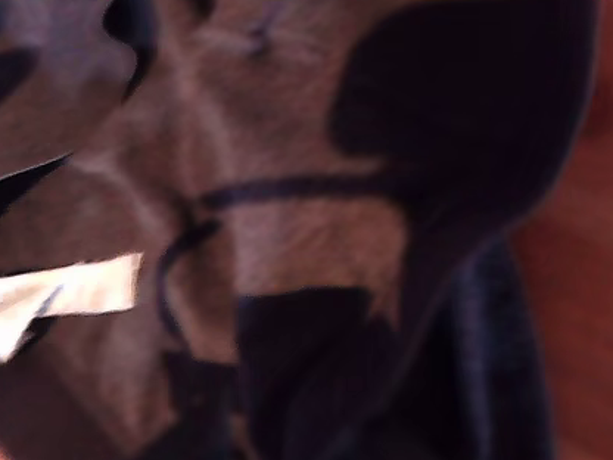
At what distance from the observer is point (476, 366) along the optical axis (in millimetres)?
125

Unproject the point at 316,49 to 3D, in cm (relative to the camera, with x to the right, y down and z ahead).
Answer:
(0.2, -3.8, 14.4)

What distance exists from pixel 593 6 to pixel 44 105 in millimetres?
156

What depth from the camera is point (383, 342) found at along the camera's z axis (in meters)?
0.13

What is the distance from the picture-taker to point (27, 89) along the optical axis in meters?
0.21

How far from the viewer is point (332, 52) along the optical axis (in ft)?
0.47

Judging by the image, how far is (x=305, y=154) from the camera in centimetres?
14.6

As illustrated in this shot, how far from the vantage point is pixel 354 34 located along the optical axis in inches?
5.49

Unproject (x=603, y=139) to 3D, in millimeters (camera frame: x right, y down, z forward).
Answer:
(55, -17, 129)

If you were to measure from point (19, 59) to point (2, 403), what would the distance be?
11.1cm

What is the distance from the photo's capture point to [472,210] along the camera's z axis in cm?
12.5

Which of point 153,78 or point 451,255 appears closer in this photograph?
point 451,255

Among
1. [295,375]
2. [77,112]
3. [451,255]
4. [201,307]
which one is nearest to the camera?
[451,255]

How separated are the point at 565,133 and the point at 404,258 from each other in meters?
0.04

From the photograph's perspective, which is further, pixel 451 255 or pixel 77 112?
pixel 77 112

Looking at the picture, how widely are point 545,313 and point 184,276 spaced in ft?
0.28

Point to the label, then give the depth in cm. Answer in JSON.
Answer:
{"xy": [43, 297], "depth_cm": 20.4}

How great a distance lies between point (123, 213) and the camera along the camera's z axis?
0.619ft
